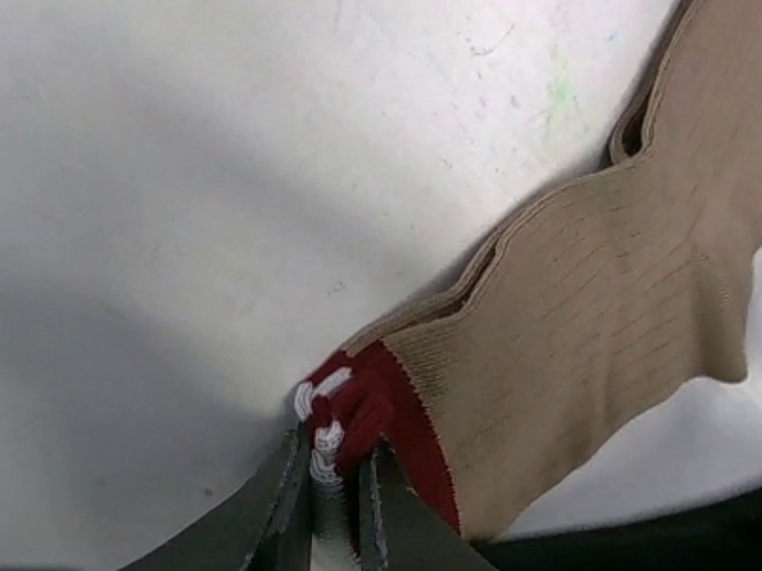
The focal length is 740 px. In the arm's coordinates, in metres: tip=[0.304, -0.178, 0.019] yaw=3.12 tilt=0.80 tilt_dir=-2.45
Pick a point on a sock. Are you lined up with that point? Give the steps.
Sock: pixel (619, 282)
Spot straight below the gripper: (340, 450)
Error right in the picture ≈ 0.096 m
Error up in the picture ≈ 0.018 m
Picture right, in the arm's axes = (cos(yaw), sin(yaw)) = (cos(3.12), sin(3.12)) = (-1.000, 0.022)
Picture up, in the arm's axes = (-sin(yaw), cos(yaw)) = (-0.022, -1.000)
Move = error right × picture right + error up × picture up = 0.096 × (-1.000, 0.022) + 0.018 × (-0.022, -1.000) = (-0.096, -0.016) m
New position = tip + move = (0.304, -0.178) + (-0.096, -0.016) = (0.208, -0.194) m
Length of the move = √((-0.096)² + (-0.016)²) = 0.097 m
Lined up (within 0.02 m)? 0.097 ≥ 0.02, so no
